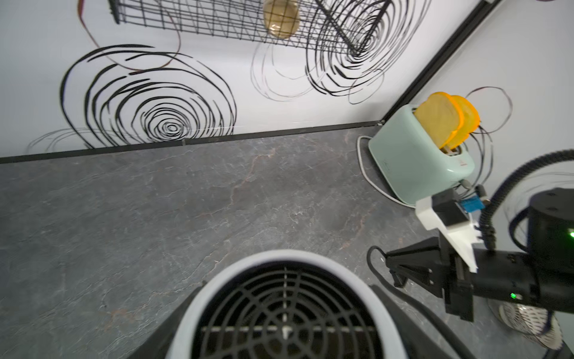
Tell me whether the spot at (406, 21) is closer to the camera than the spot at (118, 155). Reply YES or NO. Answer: NO
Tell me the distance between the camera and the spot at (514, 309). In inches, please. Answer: Estimated at 17.8 in.
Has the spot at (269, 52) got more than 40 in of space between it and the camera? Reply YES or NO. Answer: NO
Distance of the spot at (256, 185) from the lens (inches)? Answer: About 18.7 in from the camera.
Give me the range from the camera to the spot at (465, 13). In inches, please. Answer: The depth is 21.0 in.
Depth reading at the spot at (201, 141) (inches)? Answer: Approximately 19.9 in.
